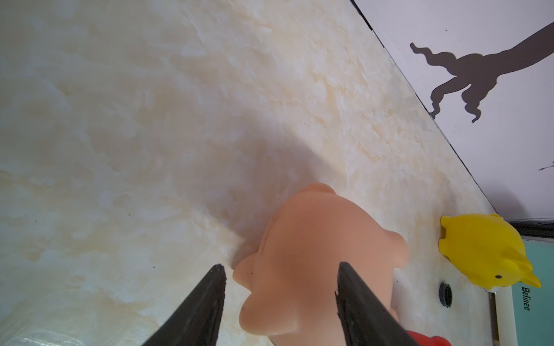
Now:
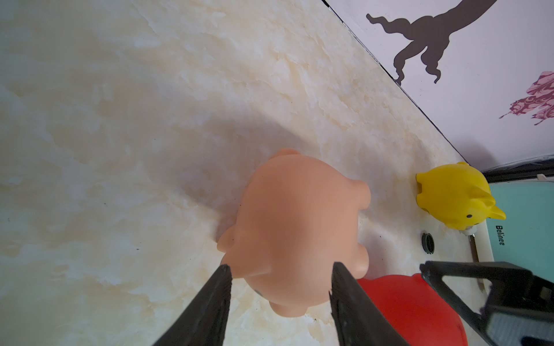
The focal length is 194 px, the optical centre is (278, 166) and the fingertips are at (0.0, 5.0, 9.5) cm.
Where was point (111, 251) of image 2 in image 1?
[128, 266]
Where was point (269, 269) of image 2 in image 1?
[295, 328]
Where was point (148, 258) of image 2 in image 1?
[162, 278]
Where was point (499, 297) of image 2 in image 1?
out of view
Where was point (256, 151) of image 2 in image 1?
[283, 175]
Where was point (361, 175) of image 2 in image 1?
[386, 212]
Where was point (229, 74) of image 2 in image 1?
[267, 91]
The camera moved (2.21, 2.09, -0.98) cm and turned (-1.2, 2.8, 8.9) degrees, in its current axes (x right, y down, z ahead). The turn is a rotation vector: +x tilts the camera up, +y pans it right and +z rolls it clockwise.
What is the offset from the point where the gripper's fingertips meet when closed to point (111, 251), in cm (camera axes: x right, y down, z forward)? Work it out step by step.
Match in image 1: (128, 266)
Lens distortion: small
With the camera's turn undone = (128, 266) rotated by (1.2, -2.8, -8.9) degrees = (132, 288)
Parallax in y = 288 - 251 = 37 px
Pixels from centre = 288 - 166 = 122 px
Depth = (focal length * move down - pixels from centre * move ahead) / parallax = (194 * 2.09 - 122 * (-0.98)) / 37 = (405.46 - (-119.56)) / 37 = 525.02 / 37 = 14.2 cm
Right of the camera: about -12.3 cm
Down from the camera: about 5.9 cm
From the fingertips = (right, down, depth) - fingertips = (-12.3, 5.9, 14.2) - (0.0, 5.0, 9.5) = (-12.3, 0.9, 4.7) cm
If I closed now, would that point be between the fingertips? no
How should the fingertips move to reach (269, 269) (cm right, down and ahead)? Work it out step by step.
Match in image 1: (295, 328)
Lens distortion: small
With the camera's turn undone = (295, 328) rotated by (1.2, -2.8, -8.9) degrees = (309, 317)
Parallax in y = 317 - 269 = 48 px
Pixels from centre = 317 - 166 = 151 px
Depth = (focal length * move down - pixels from centre * move ahead) / parallax = (194 * 2.09 - 151 * (-0.98)) / 48 = (405.46 - (-147.98)) / 48 = 553.44 / 48 = 11.5 cm
Right of the camera: about -0.5 cm
Down from the camera: about 5.7 cm
From the fingertips = (right, down, depth) - fingertips = (-0.5, 5.7, 11.5) - (0.0, 5.0, 9.5) = (-0.5, 0.7, 2.0) cm
If I closed now, would that point be between the fingertips? maybe
